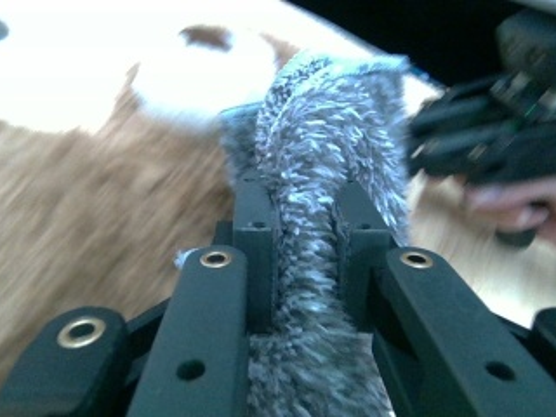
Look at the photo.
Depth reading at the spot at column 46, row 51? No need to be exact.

30 cm

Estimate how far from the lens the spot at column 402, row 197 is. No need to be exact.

12 cm

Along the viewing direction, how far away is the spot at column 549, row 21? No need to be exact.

17 cm

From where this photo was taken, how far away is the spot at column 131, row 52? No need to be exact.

32 cm

